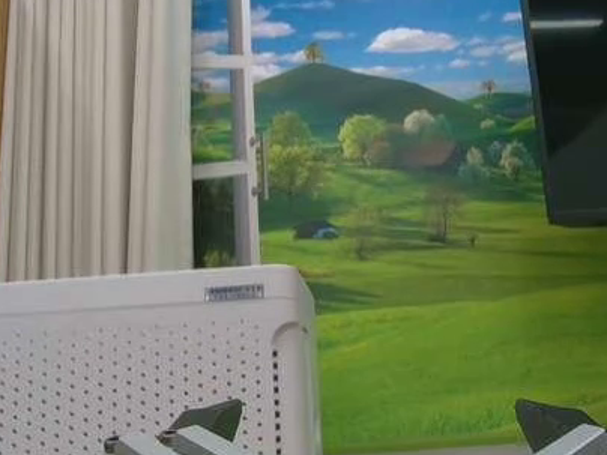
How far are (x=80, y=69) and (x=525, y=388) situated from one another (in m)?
1.08

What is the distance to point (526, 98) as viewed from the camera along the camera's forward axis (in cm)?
125.3

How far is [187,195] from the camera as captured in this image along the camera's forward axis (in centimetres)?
121.3

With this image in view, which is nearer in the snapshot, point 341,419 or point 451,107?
point 341,419

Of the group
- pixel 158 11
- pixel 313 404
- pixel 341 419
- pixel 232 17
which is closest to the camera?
pixel 313 404

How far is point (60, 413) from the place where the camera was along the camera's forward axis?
27.21 inches

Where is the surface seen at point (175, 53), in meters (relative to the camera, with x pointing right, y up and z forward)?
(-0.263, 0.357, 1.275)

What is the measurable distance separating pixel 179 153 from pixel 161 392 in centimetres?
64.4

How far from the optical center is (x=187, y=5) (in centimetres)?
134.6

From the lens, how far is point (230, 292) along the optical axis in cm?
70.5

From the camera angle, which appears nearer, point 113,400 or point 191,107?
point 113,400

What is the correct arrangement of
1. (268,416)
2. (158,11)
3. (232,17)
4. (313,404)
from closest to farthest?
(268,416) → (313,404) → (158,11) → (232,17)

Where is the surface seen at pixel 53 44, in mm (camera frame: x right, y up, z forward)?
(-504, 368, 1268)

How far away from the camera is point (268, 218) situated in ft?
4.15

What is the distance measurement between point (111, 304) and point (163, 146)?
1.736ft

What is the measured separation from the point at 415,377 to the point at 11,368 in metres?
0.72

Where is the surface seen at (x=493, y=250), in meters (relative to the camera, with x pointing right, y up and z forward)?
(0.388, -0.046, 1.187)

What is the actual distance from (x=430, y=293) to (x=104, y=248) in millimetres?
634

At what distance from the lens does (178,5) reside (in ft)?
4.32

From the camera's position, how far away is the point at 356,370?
116.2 centimetres

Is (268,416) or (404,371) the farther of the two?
(404,371)

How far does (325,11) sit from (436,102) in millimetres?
333

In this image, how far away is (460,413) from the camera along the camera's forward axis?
1.11 m
